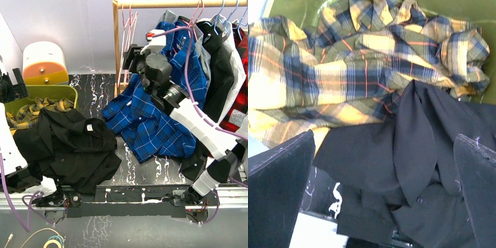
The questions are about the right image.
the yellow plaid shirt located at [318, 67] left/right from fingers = 12.1 centimeters to the left.
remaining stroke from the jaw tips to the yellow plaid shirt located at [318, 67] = 24.0 centimeters.
